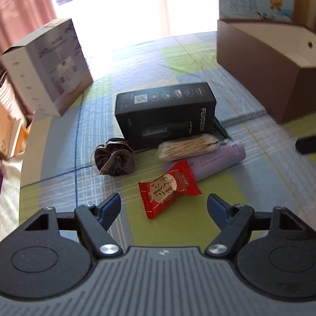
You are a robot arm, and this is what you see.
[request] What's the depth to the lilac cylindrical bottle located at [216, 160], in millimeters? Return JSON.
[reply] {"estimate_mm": 231}
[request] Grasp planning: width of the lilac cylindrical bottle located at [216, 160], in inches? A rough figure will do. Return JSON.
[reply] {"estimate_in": 1}
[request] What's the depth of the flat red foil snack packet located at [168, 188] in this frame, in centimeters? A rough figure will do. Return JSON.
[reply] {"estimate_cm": 21}
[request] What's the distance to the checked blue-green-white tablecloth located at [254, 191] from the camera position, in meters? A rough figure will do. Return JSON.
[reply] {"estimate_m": 0.22}
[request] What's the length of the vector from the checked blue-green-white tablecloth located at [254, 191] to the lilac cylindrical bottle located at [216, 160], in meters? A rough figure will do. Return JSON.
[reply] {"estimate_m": 0.07}
